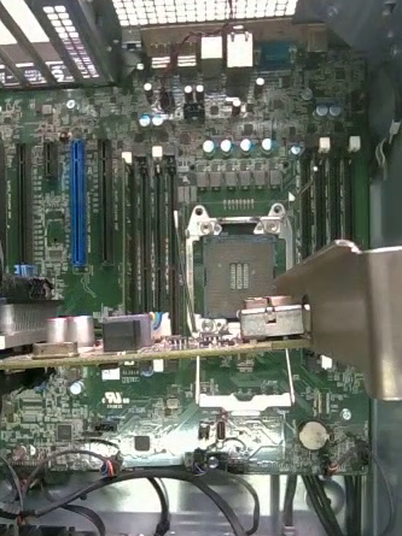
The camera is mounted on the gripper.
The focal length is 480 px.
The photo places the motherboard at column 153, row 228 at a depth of 34.5 centimetres.
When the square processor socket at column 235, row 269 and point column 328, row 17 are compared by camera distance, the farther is the square processor socket at column 235, row 269.
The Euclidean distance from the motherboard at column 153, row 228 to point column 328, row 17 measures 16.8 centimetres.
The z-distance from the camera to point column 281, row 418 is 33.2 centimetres.
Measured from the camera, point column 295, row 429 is 33.1 centimetres away.
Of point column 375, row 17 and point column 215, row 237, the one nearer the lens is point column 375, row 17.
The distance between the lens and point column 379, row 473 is 31.5 centimetres.
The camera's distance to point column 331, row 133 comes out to 34.8 centimetres.
